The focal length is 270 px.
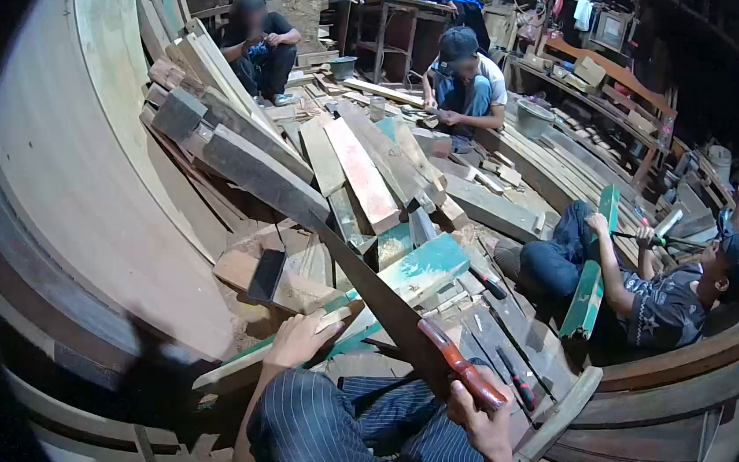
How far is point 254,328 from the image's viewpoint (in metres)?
0.73

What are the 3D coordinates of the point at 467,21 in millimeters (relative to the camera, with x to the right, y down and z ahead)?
(823, -1843, 1741)

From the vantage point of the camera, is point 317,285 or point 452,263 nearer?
point 452,263

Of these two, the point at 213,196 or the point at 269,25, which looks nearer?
the point at 213,196

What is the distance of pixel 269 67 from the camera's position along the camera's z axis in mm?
1515

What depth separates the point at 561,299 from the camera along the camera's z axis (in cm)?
75.8

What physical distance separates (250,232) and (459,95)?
48.62 inches

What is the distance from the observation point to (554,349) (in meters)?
0.70

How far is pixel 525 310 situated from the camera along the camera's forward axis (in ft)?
2.67

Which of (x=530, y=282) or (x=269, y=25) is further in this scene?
(x=269, y=25)

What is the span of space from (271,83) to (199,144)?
1258 millimetres

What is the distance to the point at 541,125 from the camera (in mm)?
1592

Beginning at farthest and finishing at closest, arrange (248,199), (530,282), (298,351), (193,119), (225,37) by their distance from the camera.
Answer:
(225,37) > (248,199) > (530,282) > (193,119) > (298,351)

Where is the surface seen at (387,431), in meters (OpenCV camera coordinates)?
(0.028, 0.448, 0.482)

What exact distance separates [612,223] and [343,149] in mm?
1190

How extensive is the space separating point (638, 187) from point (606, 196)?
4.132 feet

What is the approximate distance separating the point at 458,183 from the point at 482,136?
598mm

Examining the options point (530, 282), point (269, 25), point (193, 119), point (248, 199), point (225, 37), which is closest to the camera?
point (193, 119)

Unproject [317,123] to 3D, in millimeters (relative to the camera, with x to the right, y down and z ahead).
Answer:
(-285, -560, 1335)

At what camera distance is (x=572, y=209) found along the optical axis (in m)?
0.96

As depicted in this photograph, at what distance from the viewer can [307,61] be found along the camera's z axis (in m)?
2.03

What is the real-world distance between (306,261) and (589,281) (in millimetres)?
982

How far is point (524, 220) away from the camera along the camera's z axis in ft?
3.28
